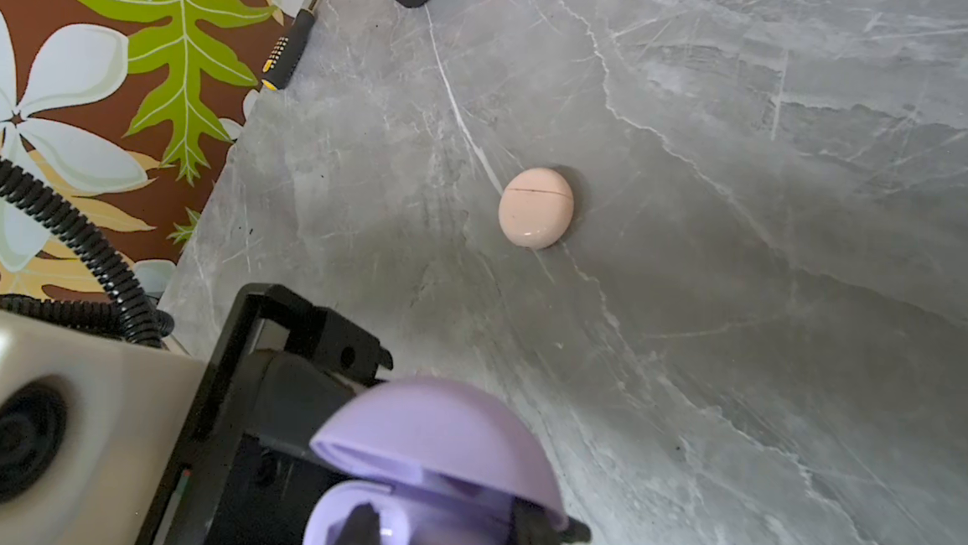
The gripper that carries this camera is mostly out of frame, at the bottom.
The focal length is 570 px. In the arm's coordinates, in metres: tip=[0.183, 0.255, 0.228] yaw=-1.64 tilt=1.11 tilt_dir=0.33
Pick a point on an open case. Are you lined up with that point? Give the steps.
Open case: at (441, 424)
Going straight down, the gripper lands at: (443, 535)
Gap right in the image ~ 0.003 m
Gap up in the image ~ 0.016 m
Image right, in the arm's axes = (cos(yaw), sin(yaw)) = (cos(-1.64), sin(-1.64)) = (-0.069, -0.998)
Image up, in the arm's axes = (-sin(yaw), cos(yaw)) = (0.998, -0.069)
Move = gap right * image right + gap up * image up = 0.003 * (-0.069, -0.998) + 0.016 * (0.998, -0.069) = (0.016, -0.004) m
New position = tip + move = (0.183, 0.255) + (0.016, -0.004) = (0.199, 0.251) m
Distance to move = sqrt(0.016**2 + (-0.004)**2) = 0.016 m
Lined up (within 0.02 m)? 0.016 < 0.02, so yes
